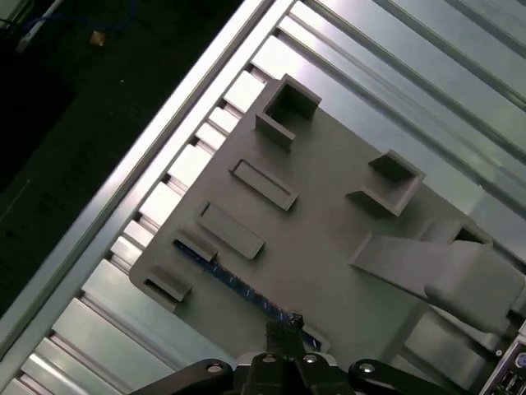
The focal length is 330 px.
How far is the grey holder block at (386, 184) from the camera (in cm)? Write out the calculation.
Actual size ≈ 4.7 cm
Edges: (369, 211), (403, 160)
Size in pixels = √((403 − 369)² + (211 − 160)²) = 61 px
Depth = focal length × actual size ÷ size in pixels = 330 × 4.7 ÷ 61 = 25.4 cm
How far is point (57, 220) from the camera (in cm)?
105.9
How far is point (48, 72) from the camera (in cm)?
108.4
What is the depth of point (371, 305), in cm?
26.7
